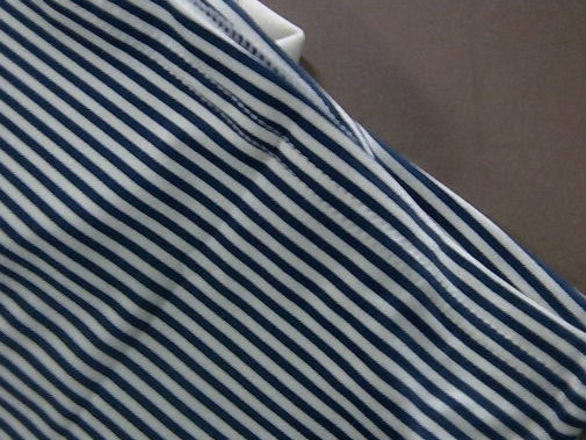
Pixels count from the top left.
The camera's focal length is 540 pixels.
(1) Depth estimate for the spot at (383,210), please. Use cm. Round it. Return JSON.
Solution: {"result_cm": 16}
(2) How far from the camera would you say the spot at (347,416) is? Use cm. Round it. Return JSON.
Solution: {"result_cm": 16}
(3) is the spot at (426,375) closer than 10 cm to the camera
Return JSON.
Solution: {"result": false}
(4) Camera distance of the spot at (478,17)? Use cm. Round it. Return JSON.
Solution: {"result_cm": 18}
